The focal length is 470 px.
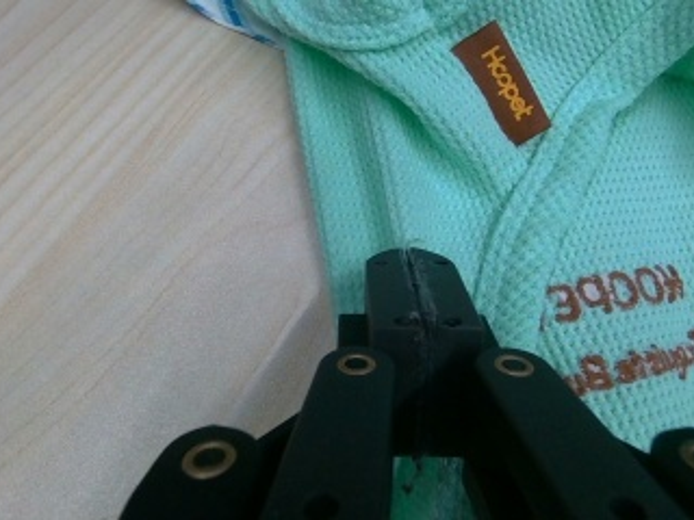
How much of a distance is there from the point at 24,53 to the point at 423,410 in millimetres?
151

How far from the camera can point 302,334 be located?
4.44 inches

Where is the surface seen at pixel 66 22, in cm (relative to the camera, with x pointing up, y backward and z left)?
(7.2, -14.4, 8.5)

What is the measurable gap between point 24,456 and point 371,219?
9.0 cm

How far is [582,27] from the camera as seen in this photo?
0.126 m

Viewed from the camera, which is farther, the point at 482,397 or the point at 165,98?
the point at 165,98

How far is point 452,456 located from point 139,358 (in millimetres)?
74

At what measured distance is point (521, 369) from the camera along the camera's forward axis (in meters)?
0.070

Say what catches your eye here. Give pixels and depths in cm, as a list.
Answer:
- brown tag (499, 83): 12.3 cm

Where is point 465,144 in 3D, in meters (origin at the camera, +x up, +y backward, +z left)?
(0.028, -0.111, -0.028)

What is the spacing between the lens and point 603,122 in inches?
4.72

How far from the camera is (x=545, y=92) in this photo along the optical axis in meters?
0.125

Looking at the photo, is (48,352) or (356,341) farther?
(48,352)

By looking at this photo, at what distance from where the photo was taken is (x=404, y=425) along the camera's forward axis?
7.6 centimetres

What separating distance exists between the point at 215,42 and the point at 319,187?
0.226ft

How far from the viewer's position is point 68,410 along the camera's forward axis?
0.106m

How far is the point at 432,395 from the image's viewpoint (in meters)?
0.076
